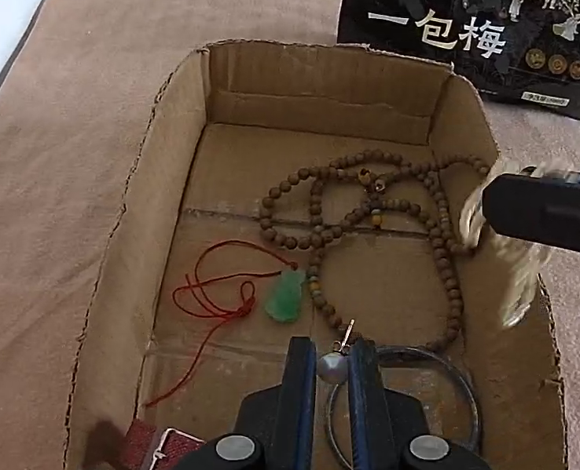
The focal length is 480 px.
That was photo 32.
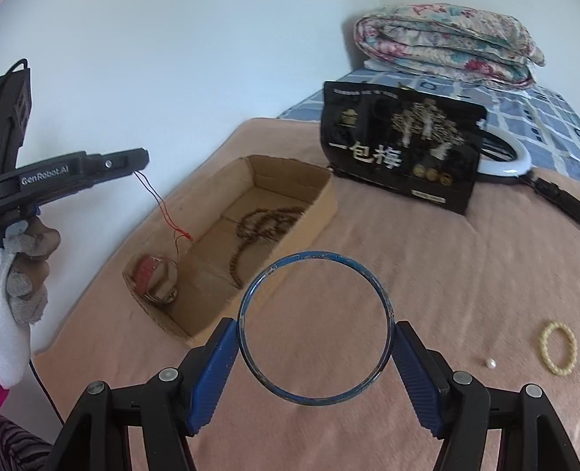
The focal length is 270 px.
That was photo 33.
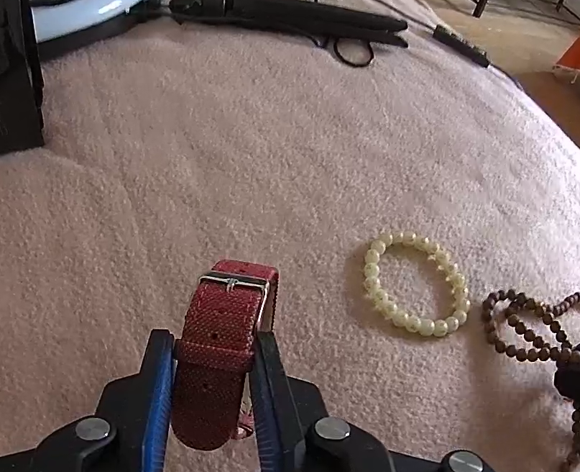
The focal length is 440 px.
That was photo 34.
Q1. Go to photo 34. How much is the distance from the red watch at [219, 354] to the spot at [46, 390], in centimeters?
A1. ~8.8cm

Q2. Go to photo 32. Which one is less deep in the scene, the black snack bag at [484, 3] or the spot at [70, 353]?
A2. The spot at [70, 353].

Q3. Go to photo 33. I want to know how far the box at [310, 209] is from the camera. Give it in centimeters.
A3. About 28.6cm.

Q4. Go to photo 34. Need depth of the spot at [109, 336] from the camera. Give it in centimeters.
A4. 16.8cm from the camera.

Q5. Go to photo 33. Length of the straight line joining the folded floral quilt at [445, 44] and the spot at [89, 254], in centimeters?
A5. Looks like 122.2cm.

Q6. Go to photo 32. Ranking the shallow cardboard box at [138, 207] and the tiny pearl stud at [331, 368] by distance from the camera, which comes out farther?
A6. The more distant is the shallow cardboard box.

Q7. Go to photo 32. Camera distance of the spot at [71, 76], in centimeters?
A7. Depth: 35.0cm.

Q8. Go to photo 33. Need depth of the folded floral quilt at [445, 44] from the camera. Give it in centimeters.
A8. 67.5cm or so.

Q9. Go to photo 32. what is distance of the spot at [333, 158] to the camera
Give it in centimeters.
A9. It's roughly 30.1cm from the lens.

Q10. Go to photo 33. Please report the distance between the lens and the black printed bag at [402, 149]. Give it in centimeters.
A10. 32.5cm or so.

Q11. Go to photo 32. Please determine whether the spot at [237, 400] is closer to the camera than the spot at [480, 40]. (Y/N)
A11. Y

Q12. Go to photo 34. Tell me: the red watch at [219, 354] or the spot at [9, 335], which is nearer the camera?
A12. The red watch at [219, 354] is closer to the camera.

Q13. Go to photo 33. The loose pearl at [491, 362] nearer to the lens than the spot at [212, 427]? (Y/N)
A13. Y

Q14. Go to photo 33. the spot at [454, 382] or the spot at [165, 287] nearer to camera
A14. It's the spot at [454, 382].

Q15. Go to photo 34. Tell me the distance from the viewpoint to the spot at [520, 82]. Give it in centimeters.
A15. Roughly 123.7cm from the viewpoint.

